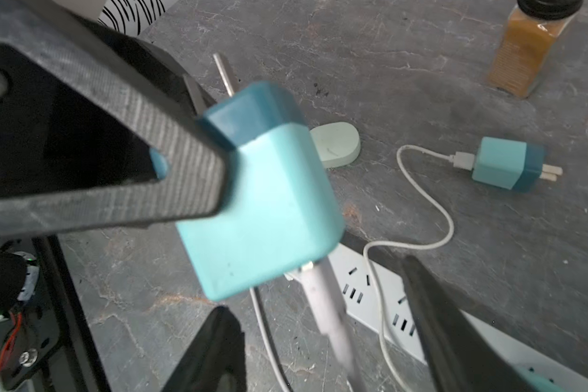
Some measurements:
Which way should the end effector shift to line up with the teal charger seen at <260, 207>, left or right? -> Left, I think.
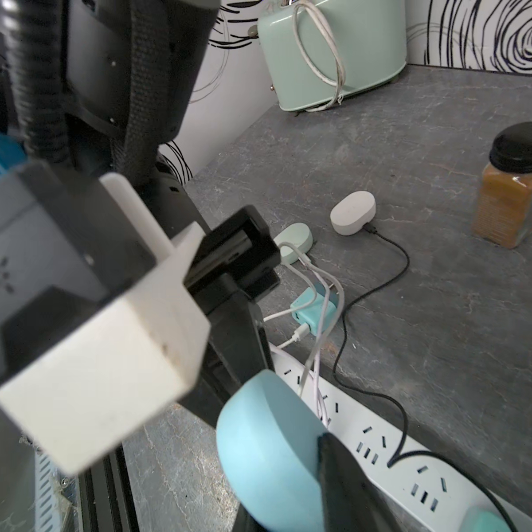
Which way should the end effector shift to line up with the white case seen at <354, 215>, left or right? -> Right, I think.
